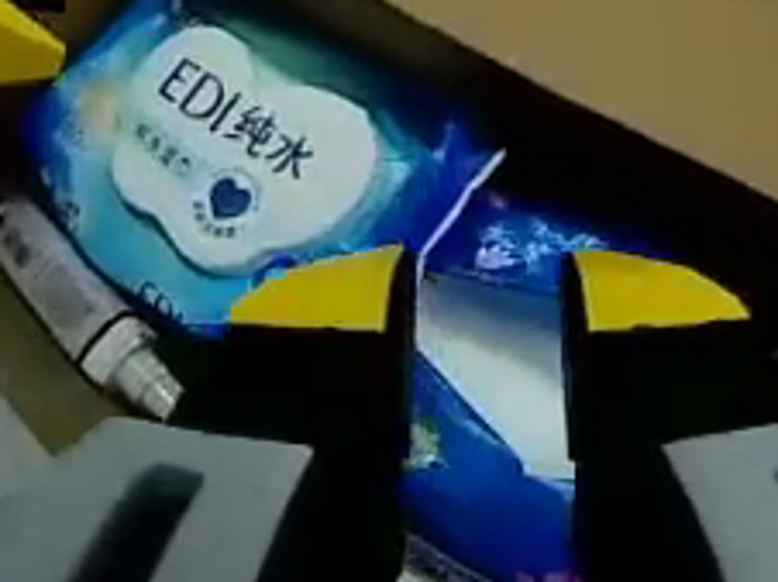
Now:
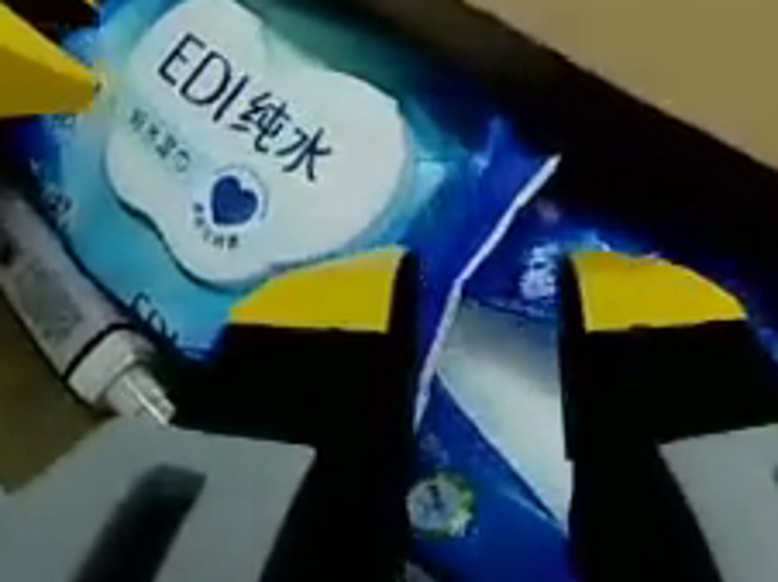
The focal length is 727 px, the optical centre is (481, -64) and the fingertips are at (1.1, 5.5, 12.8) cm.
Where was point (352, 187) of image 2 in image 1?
[332, 183]
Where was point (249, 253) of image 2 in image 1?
[244, 241]
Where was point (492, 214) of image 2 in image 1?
[449, 200]
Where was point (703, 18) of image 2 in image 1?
[627, 39]
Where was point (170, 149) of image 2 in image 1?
[172, 157]
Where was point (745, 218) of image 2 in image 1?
[663, 198]
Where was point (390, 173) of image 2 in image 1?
[364, 171]
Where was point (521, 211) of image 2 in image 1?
[473, 196]
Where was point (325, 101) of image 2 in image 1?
[306, 112]
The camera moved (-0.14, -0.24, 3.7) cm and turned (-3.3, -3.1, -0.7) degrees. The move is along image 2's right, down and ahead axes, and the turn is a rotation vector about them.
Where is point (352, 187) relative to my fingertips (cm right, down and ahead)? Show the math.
In image 1: (332, 183)
Lens distortion: noticeable, but triangulation still works here
Corrected for the turn = (332, 183) rotated by (3.3, 3.1, 0.7) degrees = (372, 133)
Shift in y = 133 - 187 = -54 px
Pixels from centre = 133 - (-64) = 197 px
Depth = (focal length * move down - pixels from centre * move ahead) / shift = (727 * (-0.24) - 197 * 3.7) / (-54) = (-174.48 - 728.9) / (-54) = -903.38 / (-54) = 16.7 cm
Right of the camera: about -3.1 cm
Down from the camera: about 6.1 cm
From the fingertips = (right, down, depth) - fingertips = (-3.1, 6.1, 16.7) - (1.1, 5.5, 12.8) = (-4.2, 0.6, 3.9) cm
Between the fingers? no
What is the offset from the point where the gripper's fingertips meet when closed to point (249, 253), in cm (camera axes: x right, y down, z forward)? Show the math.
In image 1: (244, 241)
Lens distortion: noticeable, but triangulation still works here
Corrected for the turn = (244, 241) rotated by (3.3, 3.1, 0.7) degrees = (288, 186)
Shift in y = 186 - 253 = -67 px
Pixels from centre = 186 - (-64) = 250 px
Depth = (focal length * move down - pixels from centre * move ahead) / shift = (727 * (-0.24) - 250 * 3.7) / (-67) = (-174.48 - 925) / (-67) = -1099.48 / (-67) = 16.4 cm
Right of the camera: about -5.8 cm
Down from the camera: about 8.0 cm
From the fingertips = (right, down, depth) - fingertips = (-5.8, 8.0, 16.4) - (1.1, 5.5, 12.8) = (-6.9, 2.5, 3.6) cm
Between the fingers? no
